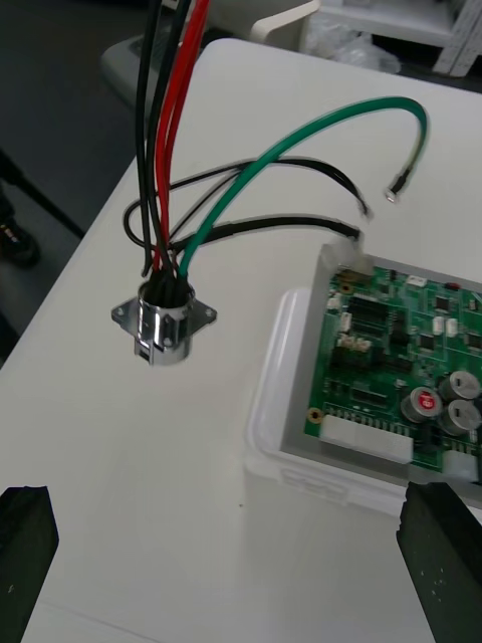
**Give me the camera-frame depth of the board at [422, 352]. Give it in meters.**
0.267 meters or so.

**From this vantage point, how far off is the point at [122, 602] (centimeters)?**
Roughly 30.0 centimeters from the viewpoint.

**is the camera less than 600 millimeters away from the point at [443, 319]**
yes

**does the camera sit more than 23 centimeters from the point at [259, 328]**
yes

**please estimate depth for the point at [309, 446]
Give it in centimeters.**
Maybe 22.7 centimeters.

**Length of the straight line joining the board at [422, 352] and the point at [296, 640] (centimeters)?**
Estimated: 23.6 centimeters.

